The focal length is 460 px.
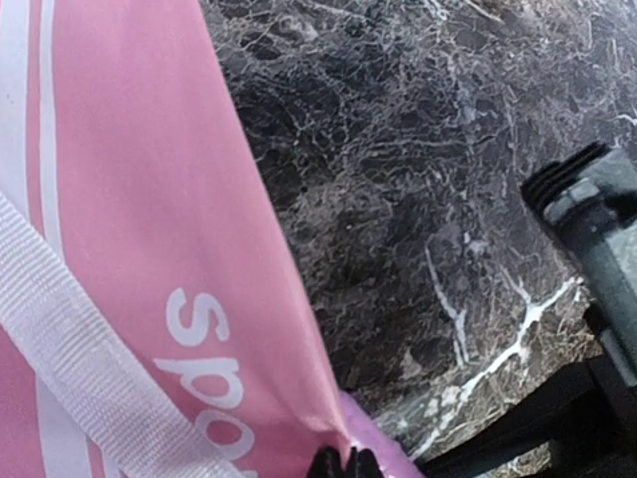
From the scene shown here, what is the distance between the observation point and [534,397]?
0.456ft

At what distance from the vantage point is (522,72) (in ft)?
0.96

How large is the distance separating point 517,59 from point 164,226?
0.28 metres

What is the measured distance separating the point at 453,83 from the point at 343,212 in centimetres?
11.5

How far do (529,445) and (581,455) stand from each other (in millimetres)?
21

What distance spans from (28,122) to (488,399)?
0.26 metres

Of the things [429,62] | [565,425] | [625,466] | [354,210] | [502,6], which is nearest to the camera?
[625,466]

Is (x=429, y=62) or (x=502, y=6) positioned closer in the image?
(x=429, y=62)

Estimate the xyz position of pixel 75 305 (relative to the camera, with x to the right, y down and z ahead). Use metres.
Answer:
(-0.074, 0.020, 0.125)

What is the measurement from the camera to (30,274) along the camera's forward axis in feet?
0.40

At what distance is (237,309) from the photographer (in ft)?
0.42

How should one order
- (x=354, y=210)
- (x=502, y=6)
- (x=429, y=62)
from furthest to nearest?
(x=502, y=6)
(x=429, y=62)
(x=354, y=210)

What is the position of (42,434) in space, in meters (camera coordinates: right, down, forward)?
(-0.087, 0.062, 0.118)

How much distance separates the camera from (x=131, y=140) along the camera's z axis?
0.444 ft

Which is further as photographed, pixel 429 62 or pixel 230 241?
pixel 429 62

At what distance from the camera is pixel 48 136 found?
129 mm

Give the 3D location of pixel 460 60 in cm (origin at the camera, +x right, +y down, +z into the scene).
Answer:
(8.8, -11.1, 26.1)

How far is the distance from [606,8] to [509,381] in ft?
1.37

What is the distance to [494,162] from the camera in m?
0.27

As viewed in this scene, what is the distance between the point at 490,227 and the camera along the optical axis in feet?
0.85

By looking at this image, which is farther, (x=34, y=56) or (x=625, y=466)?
(x=34, y=56)

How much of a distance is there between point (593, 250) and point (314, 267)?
138 mm

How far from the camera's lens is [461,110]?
257 mm
